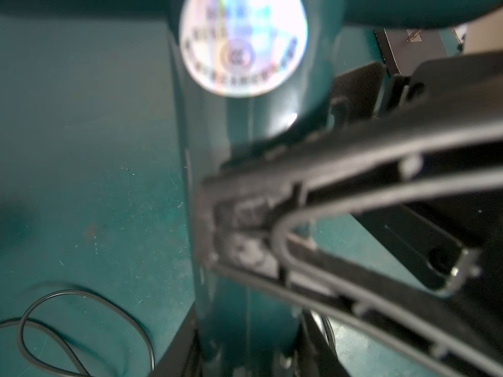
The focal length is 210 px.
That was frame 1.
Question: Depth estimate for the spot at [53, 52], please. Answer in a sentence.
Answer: The spot at [53, 52] appears at a camera distance of 27.7 cm.

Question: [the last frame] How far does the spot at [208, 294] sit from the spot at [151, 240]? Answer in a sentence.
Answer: The spot at [151, 240] and the spot at [208, 294] sit about 23.5 cm from each other.

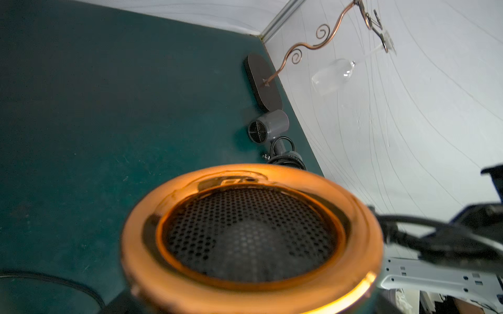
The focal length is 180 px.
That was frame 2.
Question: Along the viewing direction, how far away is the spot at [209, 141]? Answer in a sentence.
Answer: The photo places the spot at [209, 141] at a depth of 41.0 cm.

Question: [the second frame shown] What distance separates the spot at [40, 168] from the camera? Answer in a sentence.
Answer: The spot at [40, 168] appears at a camera distance of 23.0 cm.

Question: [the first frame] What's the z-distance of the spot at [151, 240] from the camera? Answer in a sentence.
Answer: The photo places the spot at [151, 240] at a depth of 26.7 cm.

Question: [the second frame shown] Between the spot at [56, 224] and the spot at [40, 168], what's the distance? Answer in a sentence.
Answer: The direct distance between the spot at [56, 224] and the spot at [40, 168] works out to 7.1 cm.

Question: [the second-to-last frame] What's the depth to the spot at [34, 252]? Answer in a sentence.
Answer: The spot at [34, 252] lies at roughly 24.1 cm from the camera.

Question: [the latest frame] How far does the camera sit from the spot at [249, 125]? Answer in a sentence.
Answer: Measured from the camera, the spot at [249, 125] is 48.7 cm away.

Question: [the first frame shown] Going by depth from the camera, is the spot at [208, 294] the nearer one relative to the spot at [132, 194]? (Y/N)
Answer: Y

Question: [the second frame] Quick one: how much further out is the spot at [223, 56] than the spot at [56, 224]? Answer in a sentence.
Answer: From the viewpoint, the spot at [223, 56] is farther than the spot at [56, 224] by approximately 30.4 cm.

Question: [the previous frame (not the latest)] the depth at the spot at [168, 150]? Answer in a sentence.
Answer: The camera sees the spot at [168, 150] at a depth of 28.7 cm.

